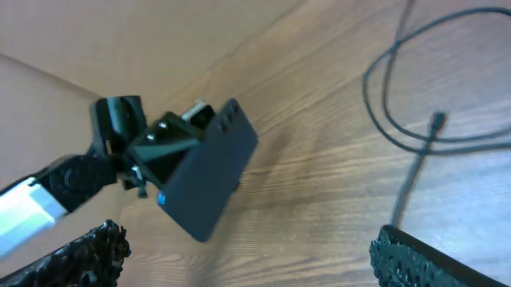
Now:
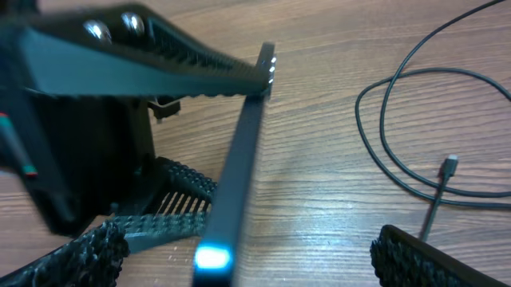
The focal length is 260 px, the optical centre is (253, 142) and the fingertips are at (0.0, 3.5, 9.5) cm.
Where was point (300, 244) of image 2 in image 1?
[323, 200]
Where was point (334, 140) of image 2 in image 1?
[347, 118]
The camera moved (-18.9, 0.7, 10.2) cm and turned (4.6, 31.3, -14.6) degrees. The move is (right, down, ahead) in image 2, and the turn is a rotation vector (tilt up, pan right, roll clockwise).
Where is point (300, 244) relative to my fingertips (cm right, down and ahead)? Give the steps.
Match in image 1: (323, 200)
Lens distortion: small
Without the rotation = (323, 200) rotated by (-4.6, -31.3, 14.6) degrees = (158, 222)
Shift in x = 158 - 300 = -142 px
Pixels from centre = 158 - 253 = -95 px
Depth = (focal length * move right - pixels from centre * move ahead) / shift = (260 * (-18.9) - (-95) * 10.2) / (-142) = (-4914 - (-969)) / (-142) = -3945 / (-142) = 27.8 cm
Right of the camera = (x - centre x) * depth / focal length = (300 - 253) * 27.8 / 260 = 5.0 cm
Down from the camera = (y - centre y) * depth / focal length = (244 - 142) * 27.8 / 260 = 10.9 cm
From the fingertips = (right, down, depth) - fingertips = (5.0, 10.9, 27.8) - (0.0, 3.5, 9.5) = (5.0, 7.4, 18.3) cm
Between the fingers? no
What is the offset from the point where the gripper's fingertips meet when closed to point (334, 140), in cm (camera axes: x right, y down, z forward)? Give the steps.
Match in image 1: (347, 118)
Lens distortion: small
Without the rotation = (347, 118) rotated by (-4.6, -31.3, 14.6) degrees = (202, 145)
Shift in x = 202 - 334 = -132 px
Pixels from centre = 202 - 253 = -51 px
Depth = (focal length * move right - pixels from centre * move ahead) / shift = (260 * (-18.9) - (-51) * 10.2) / (-132) = (-4914 - (-520.2)) / (-132) = -4393.8 / (-132) = 33.3 cm
Right of the camera = (x - centre x) * depth / focal length = (334 - 253) * 33.3 / 260 = 10.4 cm
Down from the camera = (y - centre y) * depth / focal length = (140 - 142) * 33.3 / 260 = -0.3 cm
From the fingertips = (right, down, depth) - fingertips = (10.4, -0.3, 33.3) - (0.0, 3.5, 9.5) = (10.4, -3.8, 23.8) cm
Between the fingers? no
